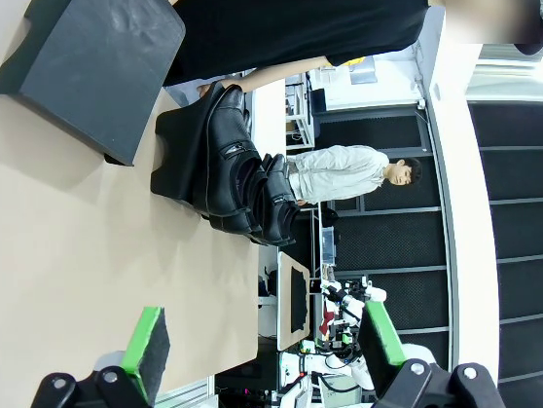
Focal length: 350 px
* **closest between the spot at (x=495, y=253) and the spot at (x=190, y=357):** spot at (x=190, y=357)
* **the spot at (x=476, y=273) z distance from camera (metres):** 4.08
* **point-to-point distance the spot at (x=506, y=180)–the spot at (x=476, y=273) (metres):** 1.41
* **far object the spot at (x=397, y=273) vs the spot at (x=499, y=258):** spot at (x=397, y=273)
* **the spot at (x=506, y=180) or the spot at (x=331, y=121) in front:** spot at (x=506, y=180)
